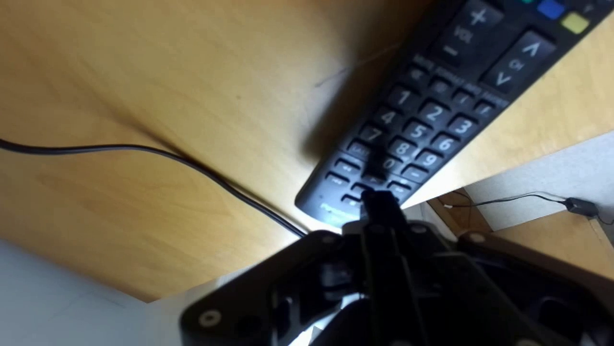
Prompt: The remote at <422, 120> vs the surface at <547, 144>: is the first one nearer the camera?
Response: Yes.

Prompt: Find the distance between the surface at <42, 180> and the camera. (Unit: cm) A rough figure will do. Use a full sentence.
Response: In camera coordinates, the surface at <42, 180> has a depth of 23 centimeters.

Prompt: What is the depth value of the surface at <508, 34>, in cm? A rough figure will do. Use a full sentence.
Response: The z-distance from the camera to the surface at <508, 34> is 12 centimeters.

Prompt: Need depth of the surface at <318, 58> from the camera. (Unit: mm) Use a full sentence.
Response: The estimated depth of the surface at <318, 58> from the camera is 151 millimeters.

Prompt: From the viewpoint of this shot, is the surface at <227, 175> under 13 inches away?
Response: Yes.

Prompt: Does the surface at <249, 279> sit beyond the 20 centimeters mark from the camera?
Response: No.

